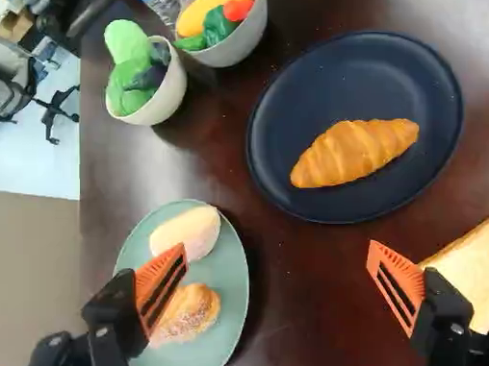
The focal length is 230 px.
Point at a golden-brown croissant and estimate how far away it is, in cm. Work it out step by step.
Position in the image: (354, 152)
Edge pixels: (295, 164), (418, 133)
Size in pixels = √((418 − 295)² + (164 − 133)²) = 127 px
Actual size ≈ 13.4 cm
Depth = focal length × actual size / size in pixels = 230 × 13.4 / 127 = 24.3 cm
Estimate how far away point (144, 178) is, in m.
0.425
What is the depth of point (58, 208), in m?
0.652
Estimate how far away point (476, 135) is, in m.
0.234
